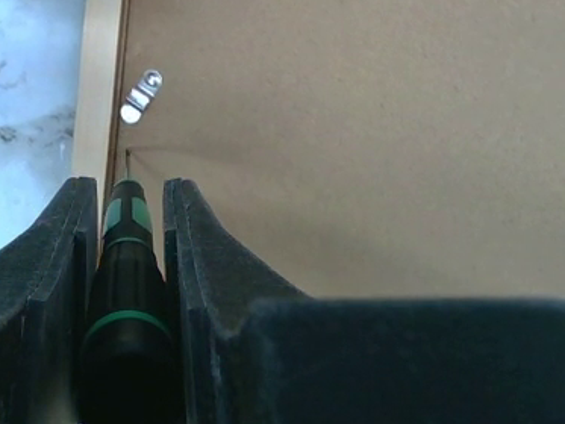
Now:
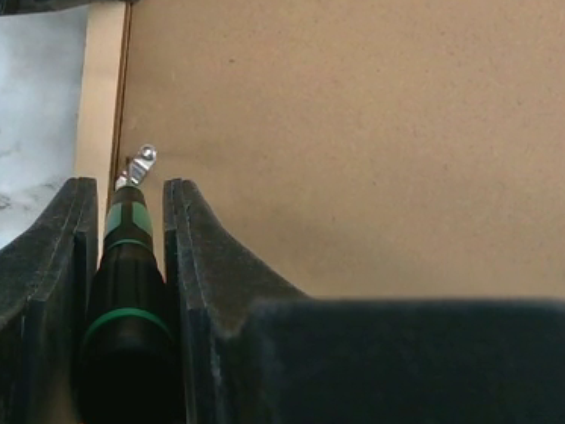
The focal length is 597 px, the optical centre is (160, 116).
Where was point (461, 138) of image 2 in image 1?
[472, 58]
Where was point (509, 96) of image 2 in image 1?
[523, 13]
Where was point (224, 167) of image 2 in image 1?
[229, 92]
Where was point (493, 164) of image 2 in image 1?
[505, 84]
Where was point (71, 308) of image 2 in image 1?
on the gripper
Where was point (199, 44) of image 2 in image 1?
out of view
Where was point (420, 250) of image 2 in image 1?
[429, 174]
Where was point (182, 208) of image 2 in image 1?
on the gripper
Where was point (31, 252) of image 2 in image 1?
on the gripper
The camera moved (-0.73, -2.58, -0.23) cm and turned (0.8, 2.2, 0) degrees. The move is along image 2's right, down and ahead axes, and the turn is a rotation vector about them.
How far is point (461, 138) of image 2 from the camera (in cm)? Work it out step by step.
Same point in image 1: (472, 58)
Lens distortion: small
With the camera's turn undone = (472, 58) rotated by (-0.8, -2.2, 0) degrees = (443, 67)
Parallax in y = 67 - 138 = -71 px
Pixels from centre = 67 - 116 = -49 px
Depth = (focal length * move down - pixels from centre * move ahead) / parallax = (597 * (-2.58) - (-49) * (-0.23)) / (-71) = (-1540.26 - 11.27) / (-71) = -1551.53 / (-71) = 21.9 cm
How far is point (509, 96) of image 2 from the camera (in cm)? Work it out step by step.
Same point in image 1: (523, 13)
Lens distortion: too large to triangulate
Depth: about 21.2 cm
